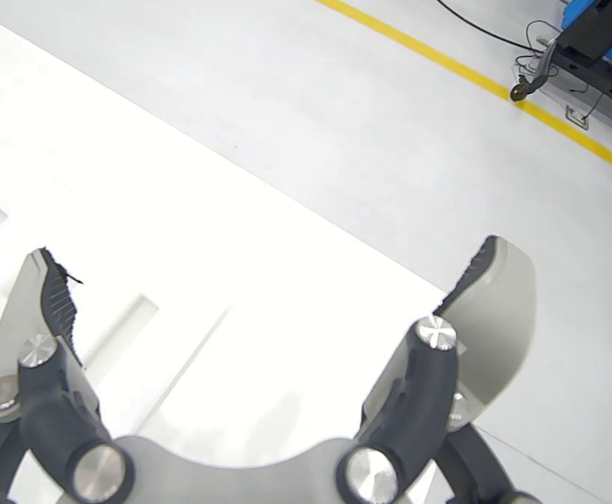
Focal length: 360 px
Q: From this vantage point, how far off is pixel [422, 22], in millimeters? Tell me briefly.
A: From the viewpoint of this photo, pixel [422, 22] is 1761 millimeters away.
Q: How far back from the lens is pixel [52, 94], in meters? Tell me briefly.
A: Measured from the camera, pixel [52, 94] is 0.377 meters away.
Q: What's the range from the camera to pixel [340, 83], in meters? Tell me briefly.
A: Relative to the camera, pixel [340, 83] sits at a depth of 1.405 meters.
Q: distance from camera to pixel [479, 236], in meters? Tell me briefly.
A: From the viewpoint of this photo, pixel [479, 236] is 1.307 meters away.
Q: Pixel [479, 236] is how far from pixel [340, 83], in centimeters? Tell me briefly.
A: Going straight from pixel [340, 83] to pixel [479, 236] covers 76.8 centimeters.
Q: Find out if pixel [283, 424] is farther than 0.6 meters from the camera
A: no
